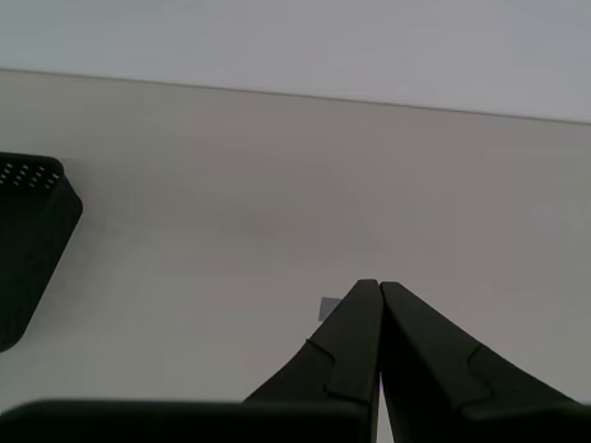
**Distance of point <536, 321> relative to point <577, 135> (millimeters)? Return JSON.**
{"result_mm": 244}

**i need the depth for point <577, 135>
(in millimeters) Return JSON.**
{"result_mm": 543}

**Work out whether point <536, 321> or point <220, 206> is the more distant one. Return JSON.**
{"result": "point <220, 206>"}

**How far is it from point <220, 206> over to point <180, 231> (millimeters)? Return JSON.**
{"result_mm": 49}

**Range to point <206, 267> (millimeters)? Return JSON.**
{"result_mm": 497}

